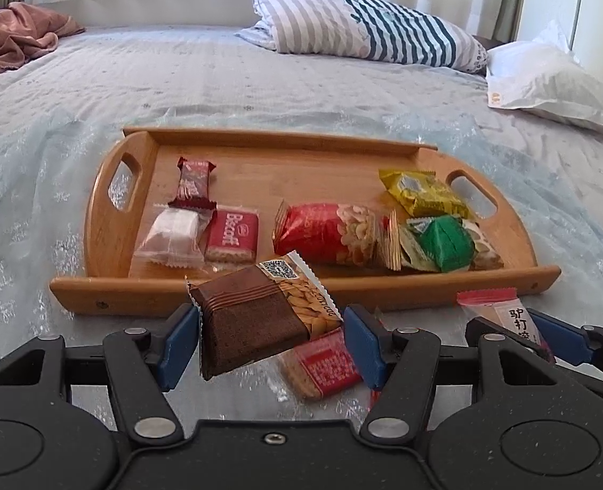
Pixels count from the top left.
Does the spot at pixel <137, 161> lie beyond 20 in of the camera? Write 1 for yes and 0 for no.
0
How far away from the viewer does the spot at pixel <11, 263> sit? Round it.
Roughly 9 in
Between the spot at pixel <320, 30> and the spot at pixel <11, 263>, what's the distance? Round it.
Roughly 44 in
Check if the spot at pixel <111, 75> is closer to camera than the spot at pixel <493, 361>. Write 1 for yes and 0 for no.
0
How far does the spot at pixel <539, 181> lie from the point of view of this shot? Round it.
Roughly 19 in
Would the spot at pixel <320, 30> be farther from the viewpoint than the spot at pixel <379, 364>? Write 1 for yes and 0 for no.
1
